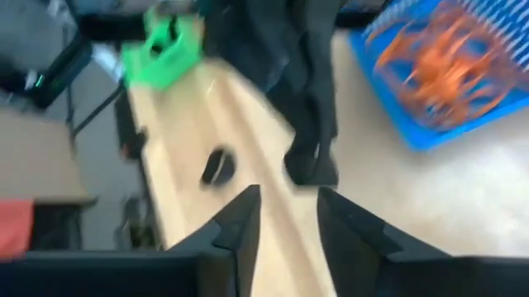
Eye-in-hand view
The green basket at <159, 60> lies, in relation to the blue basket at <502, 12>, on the left side of it in the image.
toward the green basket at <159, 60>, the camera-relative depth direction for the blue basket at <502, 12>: farther
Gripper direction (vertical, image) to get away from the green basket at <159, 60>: down.
